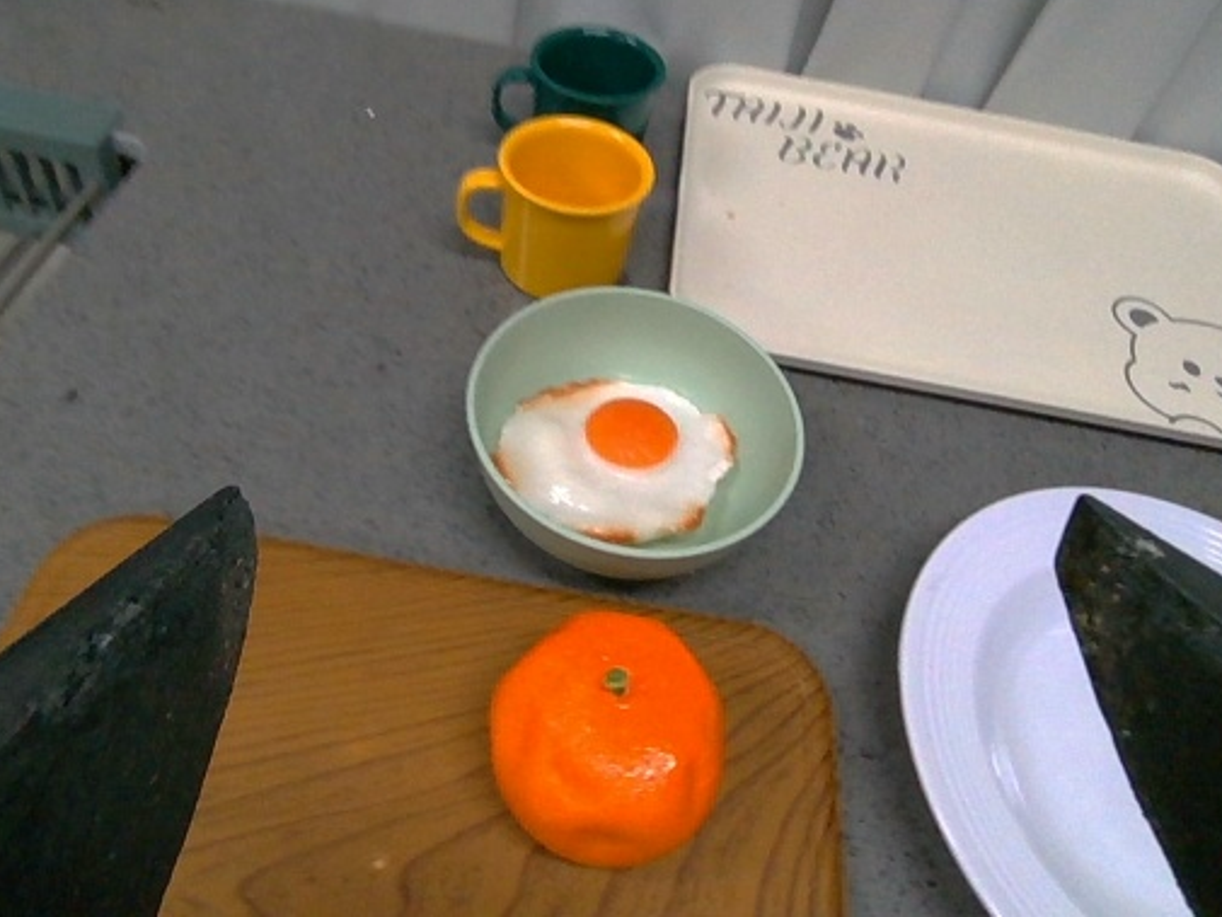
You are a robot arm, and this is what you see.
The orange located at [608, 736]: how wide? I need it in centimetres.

7.1 centimetres

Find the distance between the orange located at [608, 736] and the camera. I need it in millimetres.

279 millimetres from the camera.

